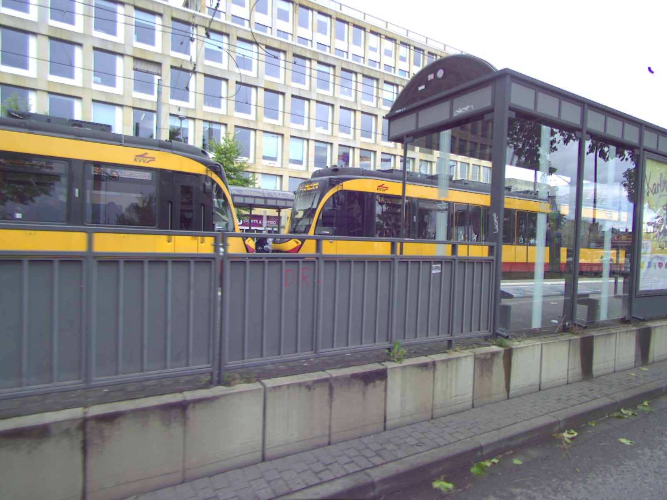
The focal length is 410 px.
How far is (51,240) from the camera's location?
8.56 m

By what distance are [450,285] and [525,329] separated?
152 centimetres

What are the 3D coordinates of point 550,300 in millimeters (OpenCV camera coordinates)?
(3629, 809, 6913)

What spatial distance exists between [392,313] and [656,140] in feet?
16.8

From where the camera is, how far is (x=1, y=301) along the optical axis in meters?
2.02

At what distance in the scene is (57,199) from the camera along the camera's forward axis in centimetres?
1065

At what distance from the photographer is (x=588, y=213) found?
19.6m

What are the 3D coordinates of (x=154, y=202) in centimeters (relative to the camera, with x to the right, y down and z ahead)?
(-422, -108, 966)

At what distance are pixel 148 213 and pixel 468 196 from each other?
10968mm

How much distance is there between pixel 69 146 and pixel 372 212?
8103 mm

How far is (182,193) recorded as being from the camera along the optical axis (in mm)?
12115

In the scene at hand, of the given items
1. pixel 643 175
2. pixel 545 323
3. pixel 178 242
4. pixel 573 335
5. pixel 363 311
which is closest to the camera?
pixel 363 311

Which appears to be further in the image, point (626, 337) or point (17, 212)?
point (17, 212)

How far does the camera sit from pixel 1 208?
26.9 ft

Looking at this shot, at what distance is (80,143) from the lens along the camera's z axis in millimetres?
8825

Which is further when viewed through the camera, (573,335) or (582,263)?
(582,263)

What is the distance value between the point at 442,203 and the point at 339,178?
8.10 metres

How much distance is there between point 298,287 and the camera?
2926 mm

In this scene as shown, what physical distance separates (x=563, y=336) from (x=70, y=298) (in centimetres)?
459

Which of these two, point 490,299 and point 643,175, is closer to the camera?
point 490,299

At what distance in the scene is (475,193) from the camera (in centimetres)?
1545

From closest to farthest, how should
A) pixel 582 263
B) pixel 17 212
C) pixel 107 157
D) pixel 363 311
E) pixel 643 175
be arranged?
1. pixel 363 311
2. pixel 643 175
3. pixel 17 212
4. pixel 107 157
5. pixel 582 263

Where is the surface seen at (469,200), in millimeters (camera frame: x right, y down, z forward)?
(5037, -1782, 15313)
